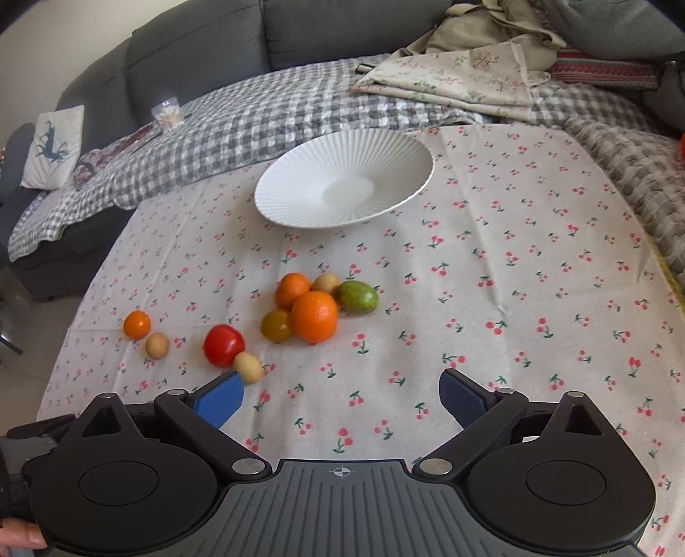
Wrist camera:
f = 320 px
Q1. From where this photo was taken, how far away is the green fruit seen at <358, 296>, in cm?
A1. 26 centimetres

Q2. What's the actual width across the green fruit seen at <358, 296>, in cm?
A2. 3 centimetres

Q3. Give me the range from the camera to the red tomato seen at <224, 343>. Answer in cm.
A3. 26 centimetres

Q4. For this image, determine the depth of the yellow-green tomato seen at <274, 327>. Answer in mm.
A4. 266 millimetres

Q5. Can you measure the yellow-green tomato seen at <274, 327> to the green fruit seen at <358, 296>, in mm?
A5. 75 millimetres

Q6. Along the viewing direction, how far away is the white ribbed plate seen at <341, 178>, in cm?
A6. 40 centimetres

